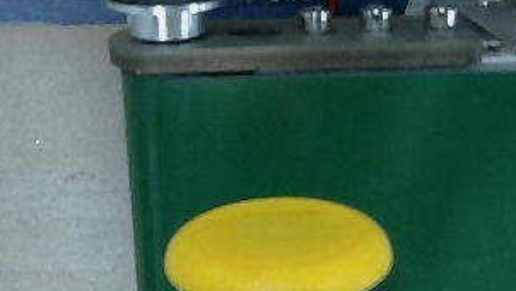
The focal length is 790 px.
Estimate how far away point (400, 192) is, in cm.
18.4
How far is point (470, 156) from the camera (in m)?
0.181
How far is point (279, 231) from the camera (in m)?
0.146
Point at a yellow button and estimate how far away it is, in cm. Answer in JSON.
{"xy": [263, 254], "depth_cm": 13.8}
